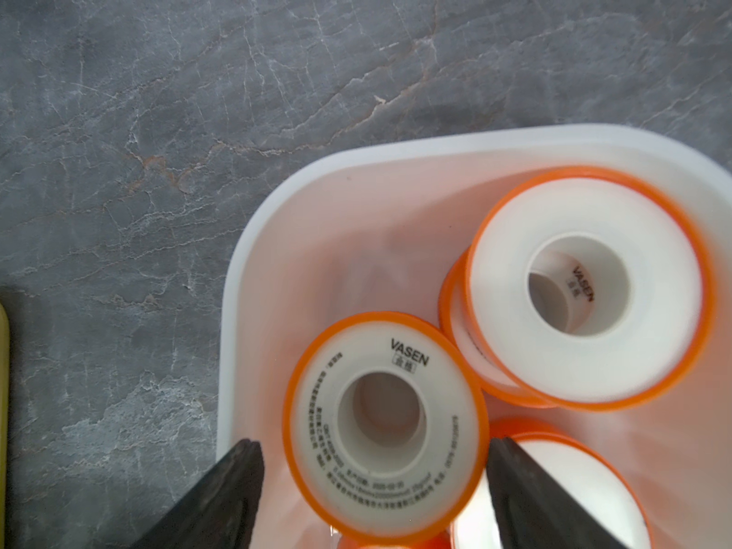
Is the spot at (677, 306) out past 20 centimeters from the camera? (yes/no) no
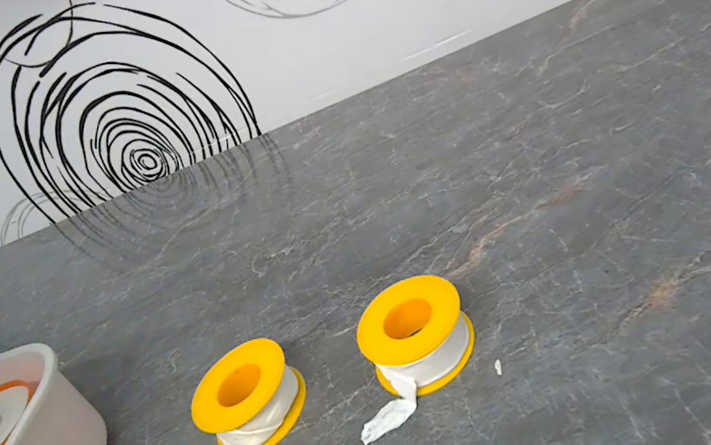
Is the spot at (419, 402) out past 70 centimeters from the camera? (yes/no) no
